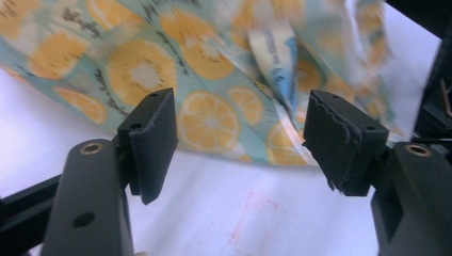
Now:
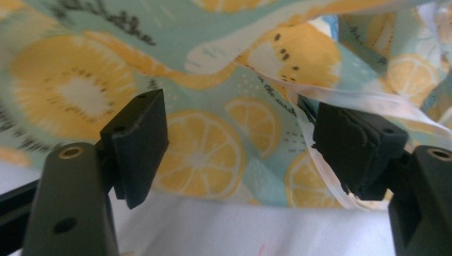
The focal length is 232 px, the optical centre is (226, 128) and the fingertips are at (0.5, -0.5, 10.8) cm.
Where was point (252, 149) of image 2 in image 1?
[245, 120]
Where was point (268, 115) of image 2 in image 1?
[254, 98]
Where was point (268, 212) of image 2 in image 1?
[254, 165]
